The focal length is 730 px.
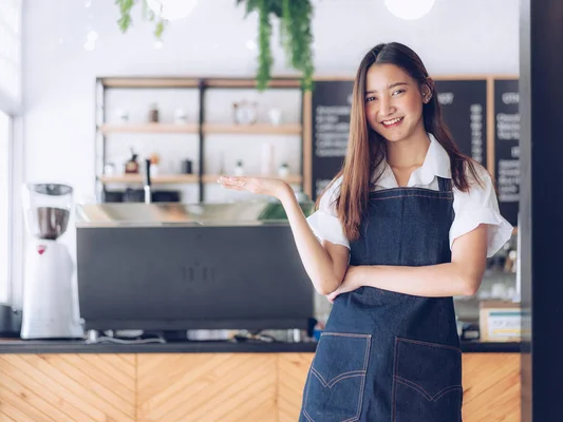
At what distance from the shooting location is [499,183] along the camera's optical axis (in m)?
4.70

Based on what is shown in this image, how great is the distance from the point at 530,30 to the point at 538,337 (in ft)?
2.20

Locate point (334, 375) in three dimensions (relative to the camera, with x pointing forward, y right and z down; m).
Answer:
(1.44, 0.10, 0.32)

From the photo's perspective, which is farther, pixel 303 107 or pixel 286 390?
pixel 303 107

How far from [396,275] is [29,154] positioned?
3831 millimetres

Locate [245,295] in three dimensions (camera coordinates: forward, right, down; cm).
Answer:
(246, -12, 29)

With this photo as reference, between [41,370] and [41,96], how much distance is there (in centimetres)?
295

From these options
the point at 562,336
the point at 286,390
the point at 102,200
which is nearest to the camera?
the point at 562,336

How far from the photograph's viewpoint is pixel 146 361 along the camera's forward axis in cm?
225

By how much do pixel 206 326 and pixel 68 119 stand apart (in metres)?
2.76

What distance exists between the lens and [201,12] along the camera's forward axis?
4.85m

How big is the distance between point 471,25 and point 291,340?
3165 mm

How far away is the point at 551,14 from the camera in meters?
1.61

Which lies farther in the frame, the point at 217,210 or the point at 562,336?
the point at 217,210

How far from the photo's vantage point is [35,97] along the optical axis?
15.7 ft

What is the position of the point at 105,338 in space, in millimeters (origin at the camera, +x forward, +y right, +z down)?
(2362, -571, 412)

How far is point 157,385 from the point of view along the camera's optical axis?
2.25m

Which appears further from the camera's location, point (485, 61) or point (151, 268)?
point (485, 61)

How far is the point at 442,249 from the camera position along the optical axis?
1.48 m

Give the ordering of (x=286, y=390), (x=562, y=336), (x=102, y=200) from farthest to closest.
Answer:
1. (x=102, y=200)
2. (x=286, y=390)
3. (x=562, y=336)

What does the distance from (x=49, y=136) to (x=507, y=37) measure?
3.09 meters

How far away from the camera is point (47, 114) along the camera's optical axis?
4780 mm

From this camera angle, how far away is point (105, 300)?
2.47 metres
